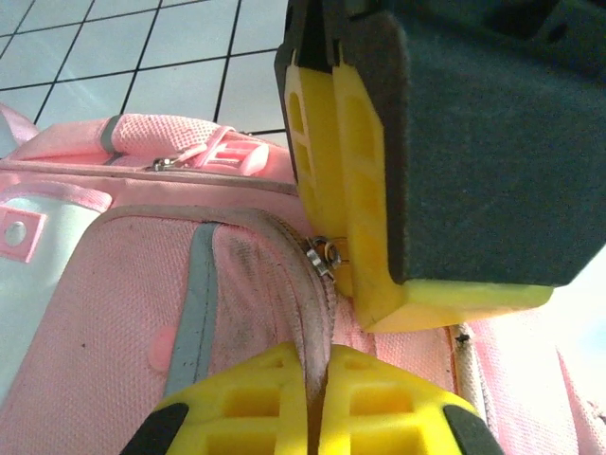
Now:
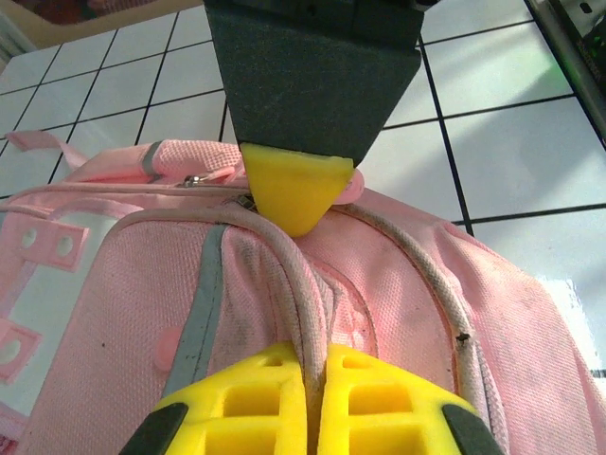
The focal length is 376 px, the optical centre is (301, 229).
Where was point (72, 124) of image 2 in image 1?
[50, 84]
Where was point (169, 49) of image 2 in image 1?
[163, 5]
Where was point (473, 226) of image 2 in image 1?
hidden
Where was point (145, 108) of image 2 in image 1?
[133, 72]
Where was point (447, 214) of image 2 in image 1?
hidden
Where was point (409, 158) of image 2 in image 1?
hidden
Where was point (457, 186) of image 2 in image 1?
hidden
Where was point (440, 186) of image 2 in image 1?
hidden
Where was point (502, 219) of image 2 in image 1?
hidden
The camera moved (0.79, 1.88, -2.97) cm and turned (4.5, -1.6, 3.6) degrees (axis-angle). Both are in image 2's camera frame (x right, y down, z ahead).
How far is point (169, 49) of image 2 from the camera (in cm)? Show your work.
Same point in image 1: (163, 5)
Lens distortion: small
Corrected for the turn = (163, 5) rotated by (-4.5, 1.6, -3.6) degrees = (168, 53)
Disparity in y = 53 - 49 = 4 px, too small to triangulate
Estimated depth ~ 47.6 cm
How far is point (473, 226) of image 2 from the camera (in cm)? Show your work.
Same point in image 1: hidden, so can't triangulate
Estimated depth ~ 25.3 cm
